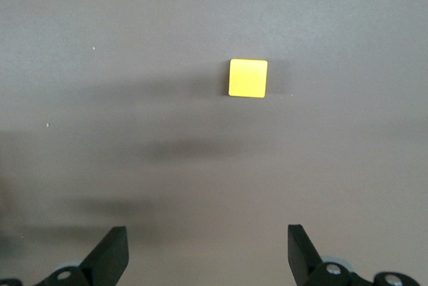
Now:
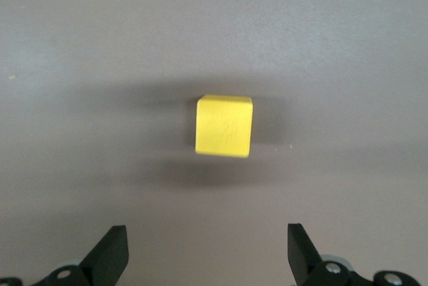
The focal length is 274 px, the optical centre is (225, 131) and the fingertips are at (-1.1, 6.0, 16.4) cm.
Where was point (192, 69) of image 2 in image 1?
[224, 40]
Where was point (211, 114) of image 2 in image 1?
[240, 69]
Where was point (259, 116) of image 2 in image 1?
[269, 73]
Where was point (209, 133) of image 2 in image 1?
[237, 82]
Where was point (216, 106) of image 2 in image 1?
[243, 64]
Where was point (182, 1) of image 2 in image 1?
out of view
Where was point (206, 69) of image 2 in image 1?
[234, 40]
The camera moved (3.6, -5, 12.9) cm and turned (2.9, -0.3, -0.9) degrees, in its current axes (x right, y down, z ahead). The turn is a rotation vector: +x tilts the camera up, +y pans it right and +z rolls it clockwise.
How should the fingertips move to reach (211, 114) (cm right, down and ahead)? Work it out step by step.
In image 1: (240, 69)
Lens distortion: small
Corrected for the turn = (240, 69) rotated by (-2.9, 0.3, 0.9) degrees = (242, 84)
Parallax in x = 242 - 211 = 31 px
Pixels from centre = 242 - 225 = 17 px
Depth = (focal length * move right - pixels from centre * move ahead) / parallax = (274 * 3.6 - 17 * 12.9) / 31 = (986.4 - 219.3) / 31 = 767.1 / 31 = 24.7 cm
Right of the camera = (x - centre x) * depth / focal length = (211 - 225) * 24.7 / 274 = -1.3 cm
Down from the camera = (y - centre y) * depth / focal length = (114 - 131) * 24.7 / 274 = -1.5 cm
Offset = (right, down, depth) - fingertips = (-1.3, -1.5, 24.7) - (-1.1, 6.0, 16.4) = (-0.2, -7.5, 8.3) cm
Between the fingers? no
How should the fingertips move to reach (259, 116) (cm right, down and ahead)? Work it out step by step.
In image 1: (269, 73)
Lens distortion: small
Corrected for the turn = (269, 73) rotated by (-2.9, 0.3, 0.9) degrees = (271, 88)
Parallax in y = 88 - 116 = -28 px
Pixels from centre = 88 - 131 = -43 px
Depth = (focal length * move down - pixels from centre * move ahead) / parallax = (274 * (-5) - (-43) * 12.9) / (-28) = (-1370 - (-554.7)) / (-28) = -815.3 / (-28) = 29.1 cm
Right of the camera = (x - centre x) * depth / focal length = (259 - 225) * 29.1 / 274 = 3.6 cm
Down from the camera = (y - centre y) * depth / focal length = (116 - 131) * 29.1 / 274 = -1.6 cm
Offset = (right, down, depth) - fingertips = (3.6, -1.6, 29.1) - (-1.1, 6.0, 16.4) = (4.7, -7.6, 12.7) cm
Between the fingers? no
